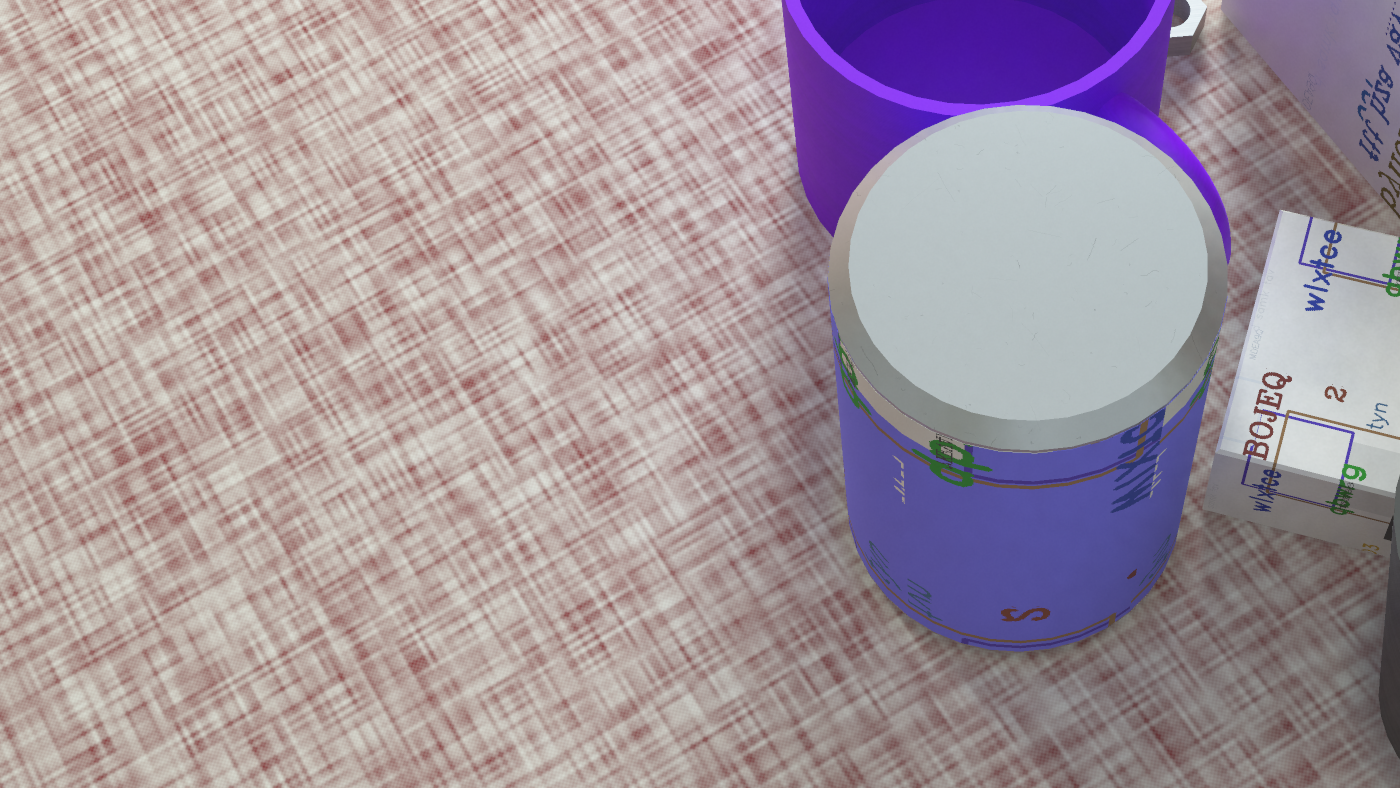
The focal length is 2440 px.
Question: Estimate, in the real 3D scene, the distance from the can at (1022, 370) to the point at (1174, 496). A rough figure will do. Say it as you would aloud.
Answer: sixty-nine millimetres

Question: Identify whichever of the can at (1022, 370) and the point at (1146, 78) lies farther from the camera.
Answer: the point at (1146, 78)

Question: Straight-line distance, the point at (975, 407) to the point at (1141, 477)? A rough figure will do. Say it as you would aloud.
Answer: forty-four millimetres

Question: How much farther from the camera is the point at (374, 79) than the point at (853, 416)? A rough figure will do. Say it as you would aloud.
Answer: one hundred forty-three millimetres

